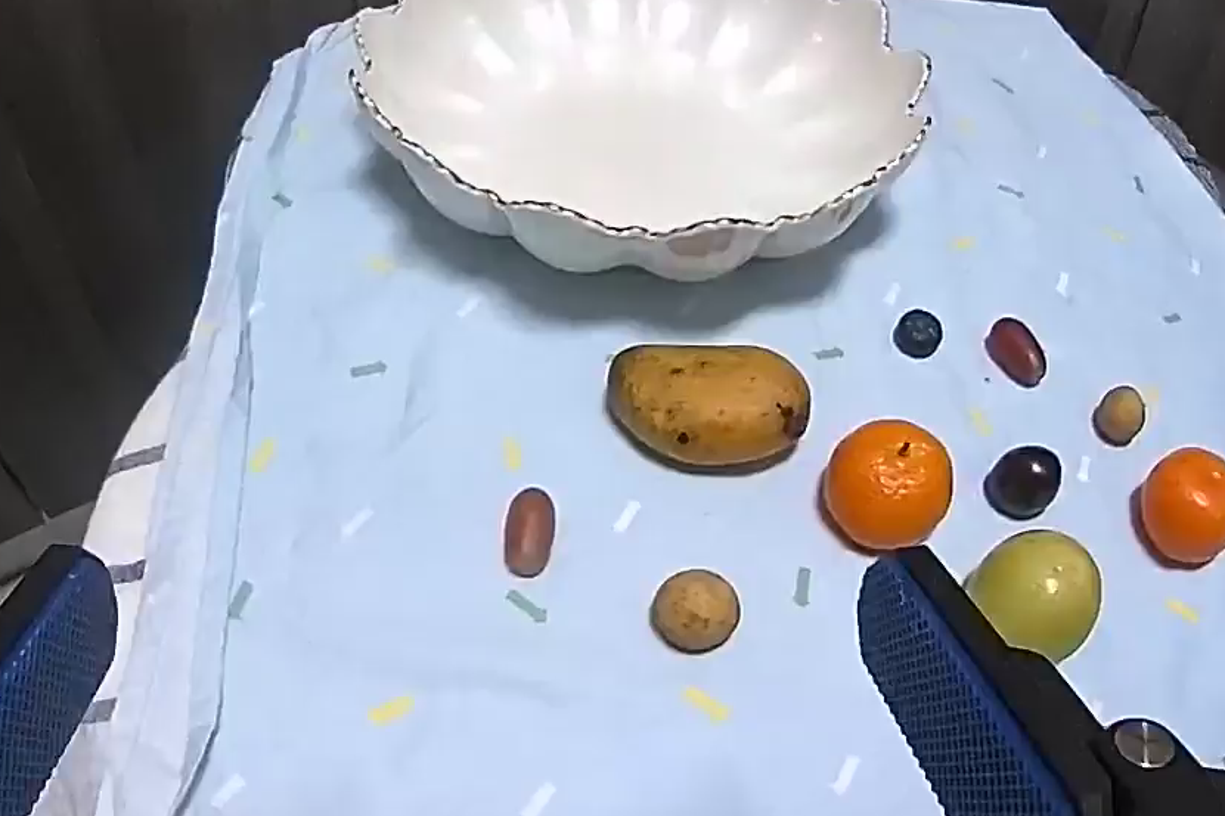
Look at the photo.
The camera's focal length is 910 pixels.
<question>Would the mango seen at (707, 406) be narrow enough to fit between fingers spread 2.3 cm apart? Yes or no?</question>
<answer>No</answer>
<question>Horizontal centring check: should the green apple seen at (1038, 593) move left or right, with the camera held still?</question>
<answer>left</answer>
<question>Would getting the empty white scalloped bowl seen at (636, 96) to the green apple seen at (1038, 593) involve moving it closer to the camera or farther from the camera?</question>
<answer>closer</answer>
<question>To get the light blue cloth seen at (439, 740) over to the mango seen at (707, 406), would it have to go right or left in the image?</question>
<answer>right</answer>
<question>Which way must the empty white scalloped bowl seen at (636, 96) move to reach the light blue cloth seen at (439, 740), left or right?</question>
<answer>left</answer>
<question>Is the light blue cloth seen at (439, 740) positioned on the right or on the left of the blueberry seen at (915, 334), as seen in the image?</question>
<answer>left</answer>
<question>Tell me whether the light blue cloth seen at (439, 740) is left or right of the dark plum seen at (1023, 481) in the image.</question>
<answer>left</answer>
